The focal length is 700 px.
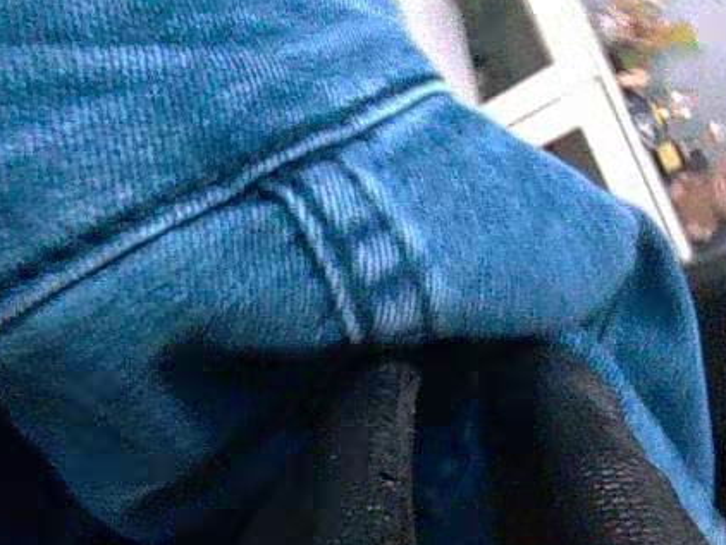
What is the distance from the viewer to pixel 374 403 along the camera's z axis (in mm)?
75

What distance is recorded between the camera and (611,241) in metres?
0.10

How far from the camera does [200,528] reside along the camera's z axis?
0.10m

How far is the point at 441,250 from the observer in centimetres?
8.0

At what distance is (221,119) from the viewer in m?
0.08

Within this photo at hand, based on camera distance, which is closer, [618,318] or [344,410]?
[344,410]

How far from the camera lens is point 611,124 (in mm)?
1010

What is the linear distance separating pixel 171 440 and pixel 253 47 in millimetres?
49

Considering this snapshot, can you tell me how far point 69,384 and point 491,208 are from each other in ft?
0.17

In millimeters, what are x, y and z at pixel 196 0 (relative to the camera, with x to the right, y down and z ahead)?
(-19, -32, 84)

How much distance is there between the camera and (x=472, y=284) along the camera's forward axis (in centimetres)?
8.0

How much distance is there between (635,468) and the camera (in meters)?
0.06

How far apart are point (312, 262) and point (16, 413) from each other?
43 mm

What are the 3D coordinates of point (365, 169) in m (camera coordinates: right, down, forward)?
(0.000, -0.012, 0.083)

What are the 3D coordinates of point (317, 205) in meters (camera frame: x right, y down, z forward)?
(-0.005, -0.007, 0.079)

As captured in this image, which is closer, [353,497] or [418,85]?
[353,497]

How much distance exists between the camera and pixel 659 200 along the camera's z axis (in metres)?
1.00

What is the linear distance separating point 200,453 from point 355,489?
3.2 cm

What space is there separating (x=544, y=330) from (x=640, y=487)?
28 mm

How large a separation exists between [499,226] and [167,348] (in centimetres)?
4.2
